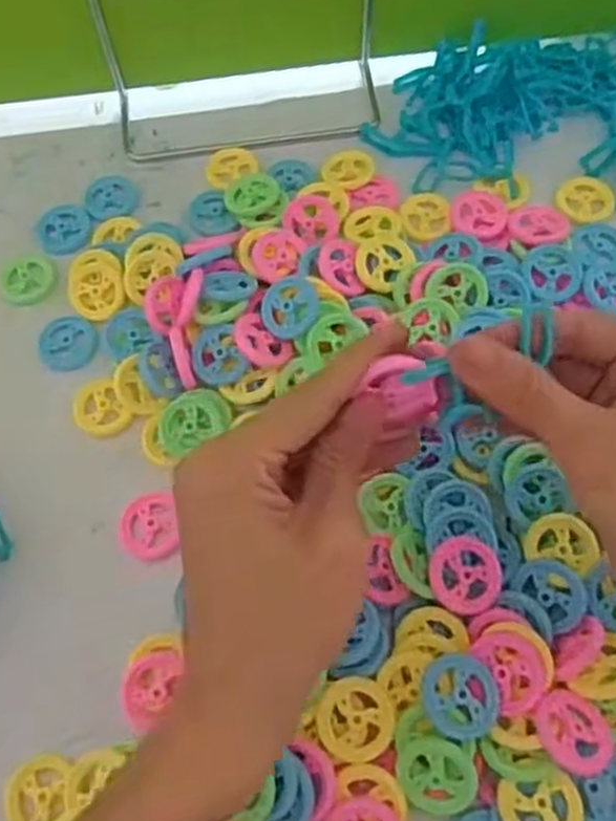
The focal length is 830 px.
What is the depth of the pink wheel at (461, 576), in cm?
34.2
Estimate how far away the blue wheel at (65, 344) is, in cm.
41.9
